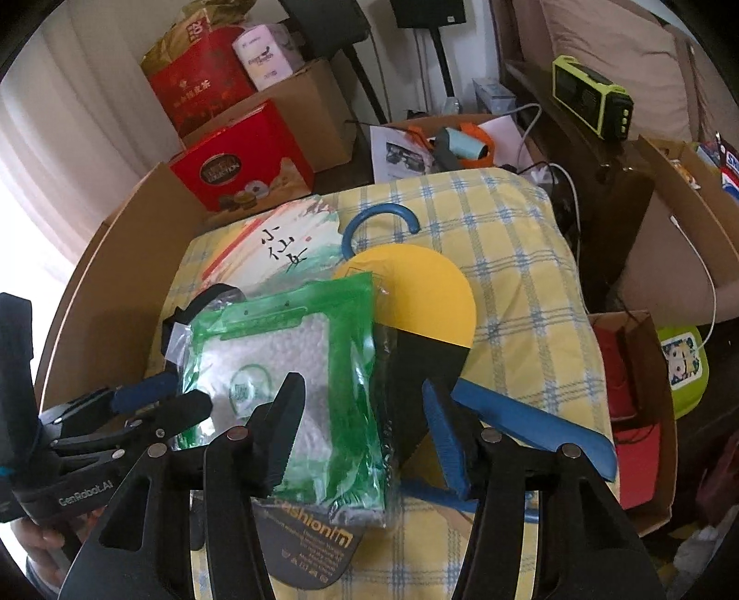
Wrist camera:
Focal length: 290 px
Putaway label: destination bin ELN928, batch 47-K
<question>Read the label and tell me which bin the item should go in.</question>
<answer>The item should go in bin ELN928.</answer>
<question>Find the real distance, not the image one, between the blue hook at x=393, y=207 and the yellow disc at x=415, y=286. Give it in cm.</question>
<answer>6.9 centimeters</answer>
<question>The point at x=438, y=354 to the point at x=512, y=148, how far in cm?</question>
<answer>59.2 centimeters</answer>
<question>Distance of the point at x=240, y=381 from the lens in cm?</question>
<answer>14.4 centimeters</answer>
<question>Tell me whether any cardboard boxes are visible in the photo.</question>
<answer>Yes, cardboard boxes are visible.</answer>
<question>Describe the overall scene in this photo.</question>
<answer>A black robotic gripper is held over a surface covered with a checked cloth, where several packaged and loose items are laid out. Cardboard boxes and colourful packages surround the surface. Cushioned seating is visible in the background.</answer>
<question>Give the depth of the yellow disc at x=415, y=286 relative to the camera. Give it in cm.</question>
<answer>15.9 centimeters</answer>
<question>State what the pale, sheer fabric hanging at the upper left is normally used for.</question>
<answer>Covering a window</answer>
